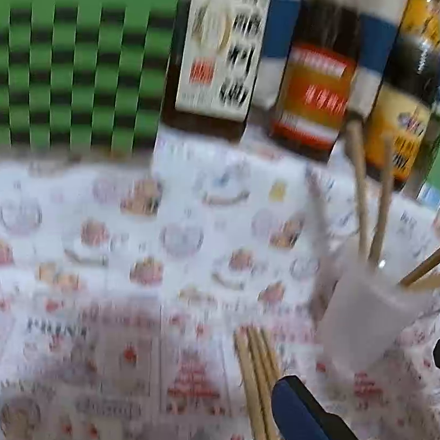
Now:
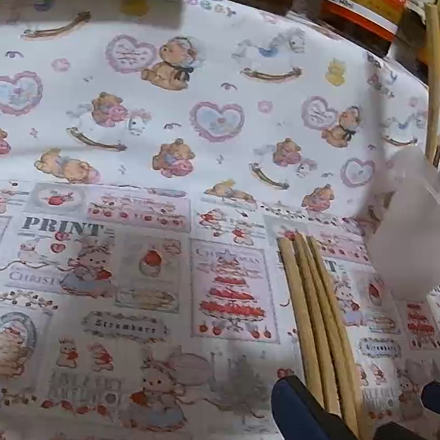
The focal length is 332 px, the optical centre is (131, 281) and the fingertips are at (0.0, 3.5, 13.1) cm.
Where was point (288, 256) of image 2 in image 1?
[242, 346]
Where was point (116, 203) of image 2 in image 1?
[100, 309]
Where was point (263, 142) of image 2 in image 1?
[220, 253]
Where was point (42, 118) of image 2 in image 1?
[41, 239]
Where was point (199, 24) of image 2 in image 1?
[165, 164]
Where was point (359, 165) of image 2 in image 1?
[306, 261]
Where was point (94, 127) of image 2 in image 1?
[83, 248]
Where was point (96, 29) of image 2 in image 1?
[85, 169]
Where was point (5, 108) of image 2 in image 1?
[11, 228]
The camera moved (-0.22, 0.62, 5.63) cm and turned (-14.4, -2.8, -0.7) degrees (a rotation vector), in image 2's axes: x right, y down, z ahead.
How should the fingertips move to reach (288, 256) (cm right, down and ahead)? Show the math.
In image 1: (242, 346)
Lens distortion: too large to triangulate
Depth by eye ≈ 21.5 cm
Right of the camera ≈ 11.1 cm
Down from the camera ≈ -1.8 cm
Offset = (right, down, depth) - fingertips = (11.1, -1.8, 21.5) - (0.0, 3.5, 13.1) = (11.1, -5.3, 8.4) cm
Between the fingers? no
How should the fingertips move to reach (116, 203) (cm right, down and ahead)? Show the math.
In image 1: (100, 309)
Lens distortion: small
Without the rotation = (100, 309) rotated by (14.4, 2.8, 0.7) degrees = (116, 225)
Disparity in y = 225 - 203 = 22 px
Pixels from centre = 225 - 281 = -56 px
Depth = (focal length × move down - pixels from centre × move ahead) / disparity = (332 × 0.62 - (-56) × 5.63) / 22 = (205.84 - (-315.28)) / 22 = 521.12 / 22 = 23.7 cm
Right of the camera = (x - centre x) × depth / focal length = (116 - 131) × 23.7 / 332 = -1.1 cm
Down from the camera = (y - centre y) × depth / focal length = (203 - 281) × 23.7 / 332 = -5.6 cm
Offset = (right, down, depth) - fingertips = (-1.1, -5.6, 23.7) - (0.0, 3.5, 13.1) = (-1.1, -9.1, 10.6) cm
Between the fingers? no
